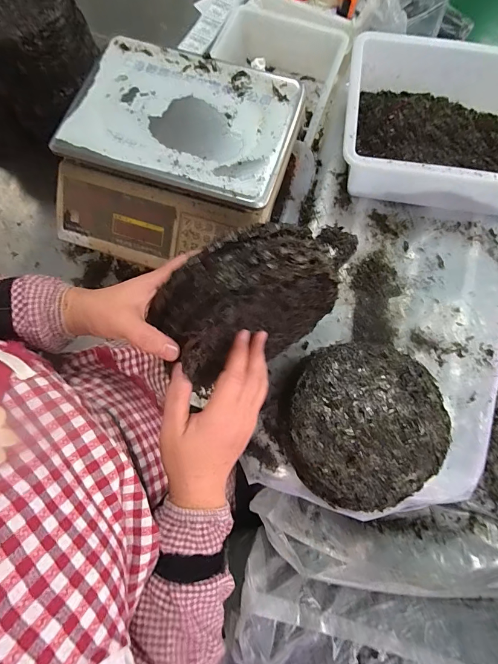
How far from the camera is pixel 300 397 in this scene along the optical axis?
473 millimetres

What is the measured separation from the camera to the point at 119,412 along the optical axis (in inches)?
14.91

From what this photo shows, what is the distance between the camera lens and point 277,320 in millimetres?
349

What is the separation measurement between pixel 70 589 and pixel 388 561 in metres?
0.523

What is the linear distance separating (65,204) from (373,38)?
59.3 cm

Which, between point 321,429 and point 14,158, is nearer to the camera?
point 321,429

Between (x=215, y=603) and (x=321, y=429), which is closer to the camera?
(x=215, y=603)

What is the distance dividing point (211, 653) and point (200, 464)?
153 millimetres

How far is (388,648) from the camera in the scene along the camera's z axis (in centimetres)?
47.7

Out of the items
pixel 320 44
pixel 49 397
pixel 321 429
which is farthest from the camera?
pixel 320 44

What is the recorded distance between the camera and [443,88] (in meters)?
0.614

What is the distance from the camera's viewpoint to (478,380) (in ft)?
1.724

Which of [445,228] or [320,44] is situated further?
[320,44]

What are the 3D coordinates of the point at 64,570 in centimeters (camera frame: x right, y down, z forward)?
(-10.5, 13.5, 20.7)

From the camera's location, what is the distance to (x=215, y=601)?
312mm

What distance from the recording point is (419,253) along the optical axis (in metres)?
0.571

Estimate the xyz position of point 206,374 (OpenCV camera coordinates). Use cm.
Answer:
(-3.9, 3.8, 32.8)

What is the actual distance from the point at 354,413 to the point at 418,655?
1.124 ft

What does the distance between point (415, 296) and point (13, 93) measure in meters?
0.800

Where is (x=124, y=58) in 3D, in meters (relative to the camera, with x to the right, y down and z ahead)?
(-0.193, -0.428, 0.515)

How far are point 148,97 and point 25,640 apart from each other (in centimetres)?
60.2

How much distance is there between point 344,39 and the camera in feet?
2.368

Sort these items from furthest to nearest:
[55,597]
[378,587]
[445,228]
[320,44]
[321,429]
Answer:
1. [320,44]
2. [445,228]
3. [378,587]
4. [321,429]
5. [55,597]
